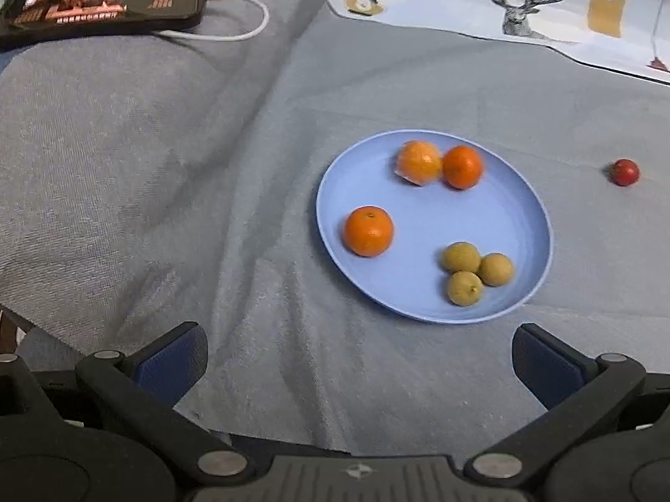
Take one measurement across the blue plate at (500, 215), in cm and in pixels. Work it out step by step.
Actual size ≈ 19.7 cm
Edge pixels: (318, 188), (549, 265)
Size in the image = √((549 - 318)² + (265 - 188)²) = 243 px
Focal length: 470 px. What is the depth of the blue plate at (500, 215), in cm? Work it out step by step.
Distance from the camera = focal length × actual size / size in the image = 470 × 19.7 / 243 = 38.1 cm
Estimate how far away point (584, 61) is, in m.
0.585
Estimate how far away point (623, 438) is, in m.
0.061
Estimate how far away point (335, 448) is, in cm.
27.8
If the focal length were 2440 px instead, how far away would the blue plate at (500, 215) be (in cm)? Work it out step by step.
Distance from the camera = focal length × actual size / size in the image = 2440 × 19.7 / 243 = 197.8 cm
